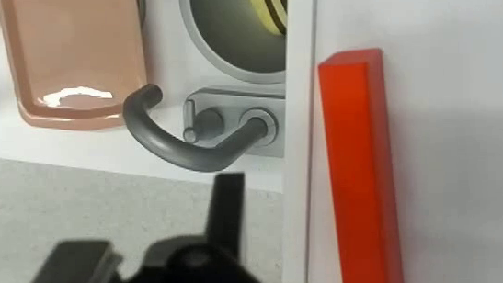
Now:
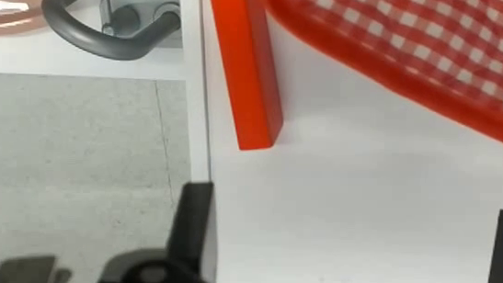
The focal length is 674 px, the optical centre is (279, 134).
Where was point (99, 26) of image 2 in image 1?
[181, 130]
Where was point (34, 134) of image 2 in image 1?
[105, 221]
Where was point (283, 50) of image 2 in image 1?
[411, 210]
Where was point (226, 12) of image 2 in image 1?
[347, 167]
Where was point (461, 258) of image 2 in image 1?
out of view
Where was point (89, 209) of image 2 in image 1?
out of view
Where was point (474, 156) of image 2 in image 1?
out of view
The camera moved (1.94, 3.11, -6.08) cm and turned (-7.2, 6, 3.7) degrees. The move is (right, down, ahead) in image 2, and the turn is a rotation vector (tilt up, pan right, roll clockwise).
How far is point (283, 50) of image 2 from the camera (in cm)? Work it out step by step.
Same point in image 1: (411, 210)
Lens distortion: small
Corrected for the turn = (411, 210) rotated by (7.2, -6, -3.7) degrees = (340, 118)
Parallax in y = 118 − 50 = 68 px
Pixels from centre = 118 − 134 = -16 px
Depth = (focal length × move down − pixels from centre × move ahead) ÷ parallax = (674 × 3.11 − (-16) × (-6.08)) ÷ 68 = (2096.14 − 97.28) ÷ 68 = 1998.86 ÷ 68 = 29.4 cm
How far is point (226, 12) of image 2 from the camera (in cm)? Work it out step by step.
Same point in image 1: (347, 167)
Lens distortion: small
Corrected for the turn = (347, 167) rotated by (7.2, -6, -3.7) degrees = (275, 80)
Parallax in y = 80 − 12 = 68 px
Pixels from centre = 80 − 134 = -54 px
Depth = (focal length × move down − pixels from centre × move ahead) ÷ parallax = (674 × 3.11 − (-54) × (-6.08)) ÷ 68 = (2096.14 − 328.32) ÷ 68 = 1767.82 ÷ 68 = 26.0 cm
